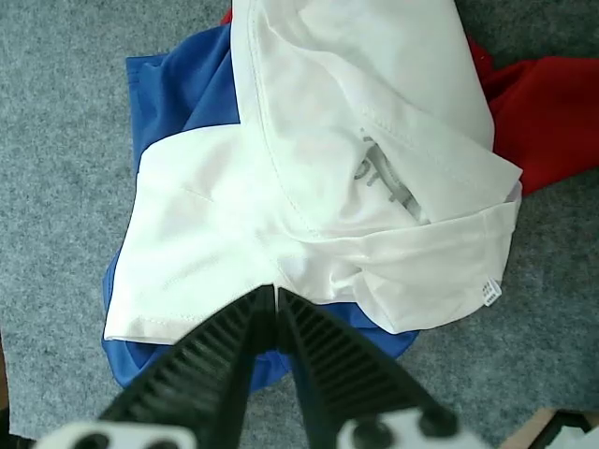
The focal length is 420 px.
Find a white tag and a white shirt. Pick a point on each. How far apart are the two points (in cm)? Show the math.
White tag: at (491, 290), depth ≈ 22.3 cm
White shirt: at (358, 187), depth ≈ 21.0 cm
Difference in the image plane ≈ 8.9 cm
Depth difference = 22.3 − 21.0 = 1.3 cm
Distance = √(difference in the image plane² + depth difference²) = √(8.9² + 1.3²) = 9.0 cm
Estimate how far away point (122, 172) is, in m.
0.32
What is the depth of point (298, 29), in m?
0.23
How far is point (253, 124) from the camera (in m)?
0.23
